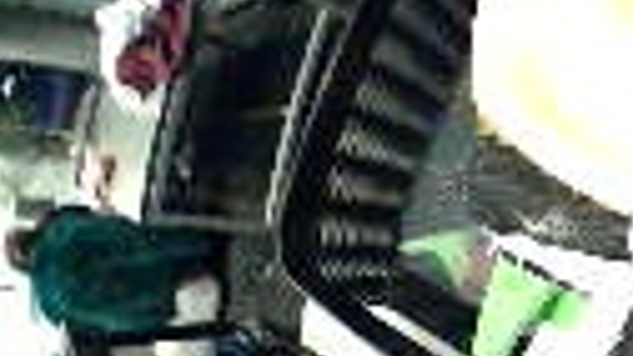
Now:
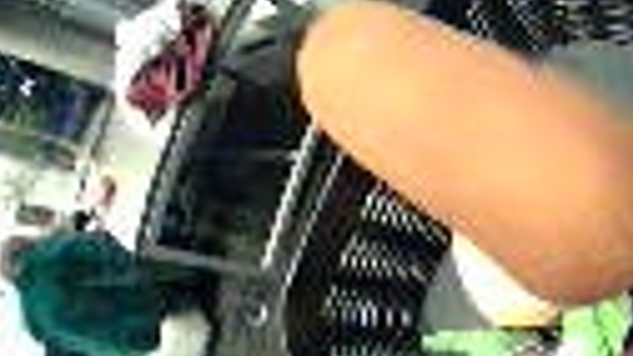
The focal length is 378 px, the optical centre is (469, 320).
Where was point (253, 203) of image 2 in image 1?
[250, 162]
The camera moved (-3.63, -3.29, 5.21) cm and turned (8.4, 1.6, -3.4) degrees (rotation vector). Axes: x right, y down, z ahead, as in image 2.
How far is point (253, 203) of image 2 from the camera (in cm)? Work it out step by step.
Match in image 1: (250, 162)
Lens distortion: too large to triangulate
Estimated depth ≈ 163.6 cm
